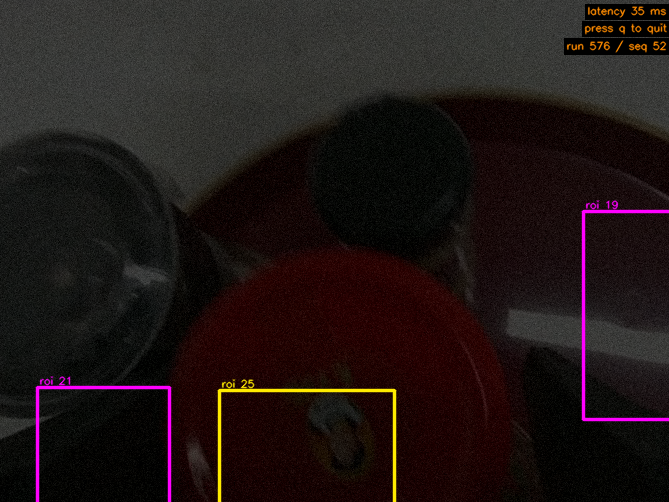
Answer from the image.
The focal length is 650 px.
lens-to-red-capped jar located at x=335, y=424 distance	12 cm.
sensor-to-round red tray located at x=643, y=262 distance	24 cm.
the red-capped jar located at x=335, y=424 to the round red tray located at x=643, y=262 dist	17 cm.
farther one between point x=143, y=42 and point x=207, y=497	Point x=143, y=42.
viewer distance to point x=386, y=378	12 cm.
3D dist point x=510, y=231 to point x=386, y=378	15 cm.
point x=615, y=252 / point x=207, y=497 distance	19 cm.
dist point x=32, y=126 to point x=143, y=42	7 cm.
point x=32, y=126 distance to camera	32 cm.
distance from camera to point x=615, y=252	24 cm.
